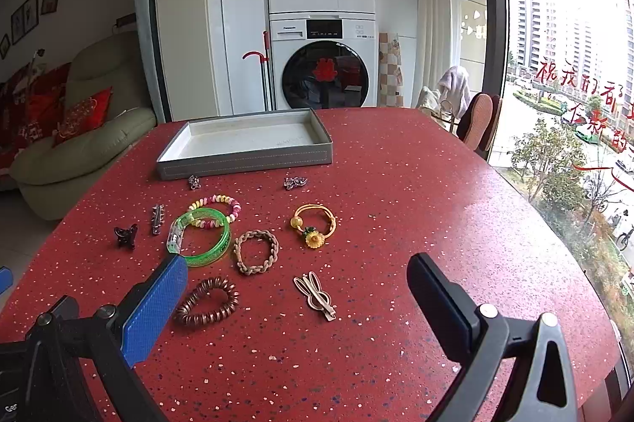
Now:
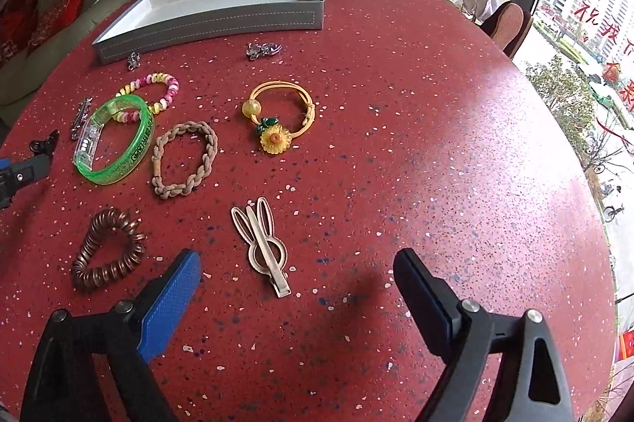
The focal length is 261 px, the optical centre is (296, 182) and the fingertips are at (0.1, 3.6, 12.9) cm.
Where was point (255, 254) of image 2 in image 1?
[312, 300]
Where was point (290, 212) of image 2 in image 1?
[329, 278]
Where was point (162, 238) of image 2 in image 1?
[248, 297]
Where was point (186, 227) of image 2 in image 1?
[264, 290]
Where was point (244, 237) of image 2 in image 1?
[303, 292]
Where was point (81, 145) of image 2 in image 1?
[172, 239]
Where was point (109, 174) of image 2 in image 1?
[201, 259]
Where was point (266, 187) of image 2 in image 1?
[312, 266]
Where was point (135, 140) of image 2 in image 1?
[221, 240]
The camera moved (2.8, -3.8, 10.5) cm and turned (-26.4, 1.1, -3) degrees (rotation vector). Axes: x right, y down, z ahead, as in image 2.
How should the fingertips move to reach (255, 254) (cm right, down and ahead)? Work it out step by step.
Same point in image 1: (312, 300)
Lens distortion: too large to triangulate
Depth ≈ 13.1 cm
Right of the camera ≈ -2.1 cm
Down from the camera ≈ 3.8 cm
Offset = (right, down, depth) − fingertips = (-2.1, 3.8, 13.1) − (0.1, 3.6, 12.9) = (-2.2, 0.2, 0.2) cm
Between the fingers? maybe
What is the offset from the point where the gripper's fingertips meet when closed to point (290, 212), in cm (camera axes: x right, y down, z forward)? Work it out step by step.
Same point in image 1: (329, 278)
Lens distortion: too large to triangulate
Depth ≈ 14.5 cm
Right of the camera = (x − centre x) × depth ÷ focal length = (290 − 296) × 14.5 ÷ 261 = -0.3 cm
Down from the camera = (y − centre y) × depth ÷ focal length = (212 − 182) × 14.5 ÷ 261 = 1.7 cm
Offset = (right, down, depth) − fingertips = (-0.3, 1.7, 14.5) − (0.1, 3.6, 12.9) = (-0.4, -1.9, 1.6) cm
Between the fingers? no
